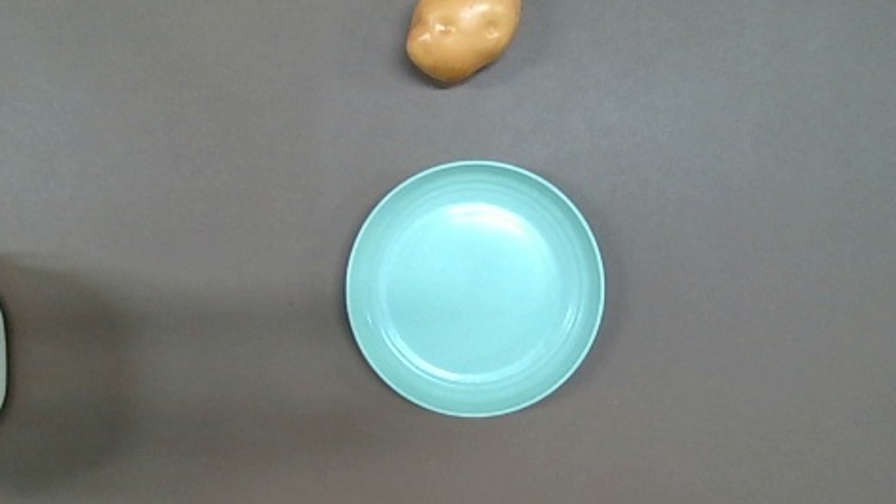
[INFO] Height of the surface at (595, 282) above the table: 0.9 in
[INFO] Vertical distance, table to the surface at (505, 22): 1.9 in
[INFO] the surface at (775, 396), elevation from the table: 0.0 in
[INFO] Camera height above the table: 23.0 in
